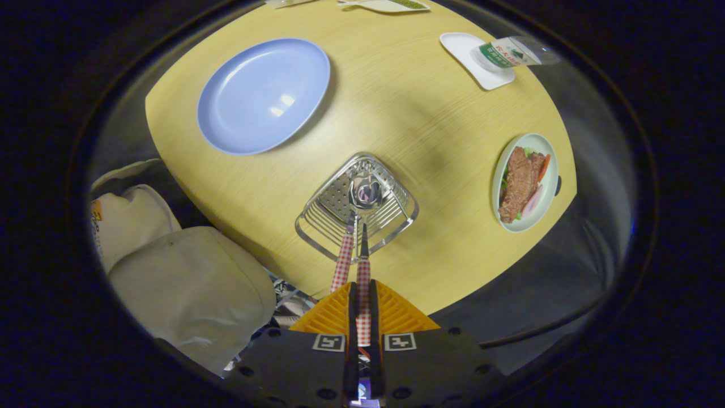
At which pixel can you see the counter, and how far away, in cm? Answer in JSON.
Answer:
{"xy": [396, 113], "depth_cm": 20.3}

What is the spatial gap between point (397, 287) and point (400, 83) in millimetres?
403

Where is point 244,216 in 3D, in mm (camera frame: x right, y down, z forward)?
(-207, 9, 268)

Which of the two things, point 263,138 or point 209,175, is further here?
point 209,175

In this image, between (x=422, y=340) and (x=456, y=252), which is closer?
(x=422, y=340)

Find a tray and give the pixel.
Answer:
(470, 59)

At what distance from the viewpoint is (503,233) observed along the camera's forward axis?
0.294 meters

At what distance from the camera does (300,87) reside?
0.561 feet

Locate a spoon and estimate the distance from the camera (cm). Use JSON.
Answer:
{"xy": [363, 272], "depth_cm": 14.6}

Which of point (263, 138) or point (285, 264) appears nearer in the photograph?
point (263, 138)

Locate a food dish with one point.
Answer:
(525, 182)

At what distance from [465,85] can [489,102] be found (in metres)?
0.048

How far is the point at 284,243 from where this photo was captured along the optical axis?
291 mm

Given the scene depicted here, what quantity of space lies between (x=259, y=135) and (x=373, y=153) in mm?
158

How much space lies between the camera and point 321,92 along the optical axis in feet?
0.543

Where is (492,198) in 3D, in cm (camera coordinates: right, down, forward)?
(19.9, -2.4, 24.5)

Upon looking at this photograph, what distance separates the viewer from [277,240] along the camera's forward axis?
0.288 m

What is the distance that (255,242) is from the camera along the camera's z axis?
29.3 centimetres

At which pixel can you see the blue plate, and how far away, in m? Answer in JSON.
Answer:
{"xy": [263, 97], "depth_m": 0.174}

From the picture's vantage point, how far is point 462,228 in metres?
0.285

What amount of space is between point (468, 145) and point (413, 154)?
8.8 cm

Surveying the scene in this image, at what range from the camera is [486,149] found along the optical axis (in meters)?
0.223

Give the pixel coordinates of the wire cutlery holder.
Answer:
(333, 198)
